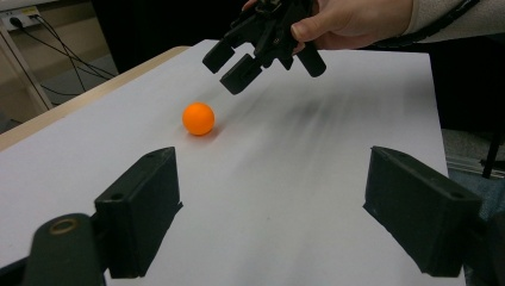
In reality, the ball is 4 centimeters wide.
